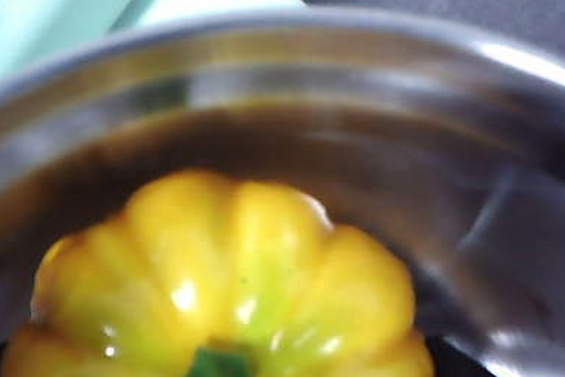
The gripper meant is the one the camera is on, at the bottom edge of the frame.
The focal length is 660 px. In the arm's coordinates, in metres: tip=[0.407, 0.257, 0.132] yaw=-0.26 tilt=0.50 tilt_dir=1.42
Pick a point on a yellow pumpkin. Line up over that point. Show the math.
Yellow pumpkin: at (221, 296)
Where the gripper would land: (223, 363)
Offset right in the image ≈ 0.001 m
Offset up in the image ≈ 0.013 m
Image right, in the arm's axes = (cos(yaw), sin(yaw)) = (cos(-0.26), sin(-0.26)) = (0.966, -0.257)
Image up, in the arm's axes = (-sin(yaw), cos(yaw)) = (0.257, 0.966)
Move = offset right · image right + offset up · image up = 0.001 · (0.966, -0.257) + 0.013 · (0.257, 0.966) = (0.004, 0.012) m
New position = tip + move = (0.407, 0.257) + (0.004, 0.012) = (0.411, 0.269) m
Distance to move = √(0.004² + 0.012²) = 0.013 m
Lined up before moving (within 0.02 m)? 0.013 < 0.02, so yes
